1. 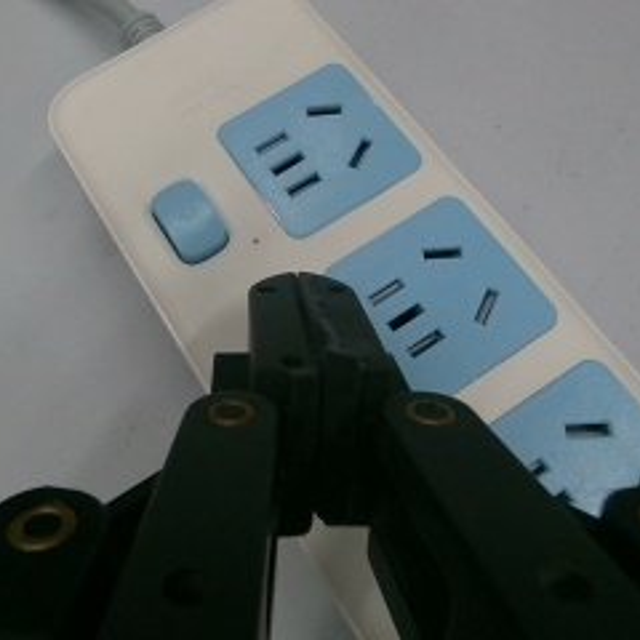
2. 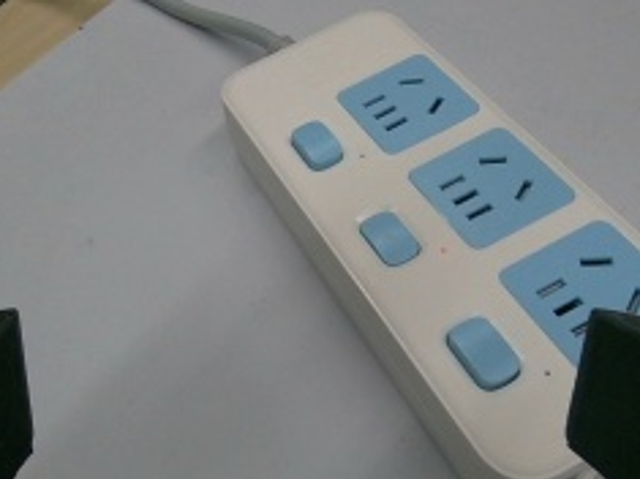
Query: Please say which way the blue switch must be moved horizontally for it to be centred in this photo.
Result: Left
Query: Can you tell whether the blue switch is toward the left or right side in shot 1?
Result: Left
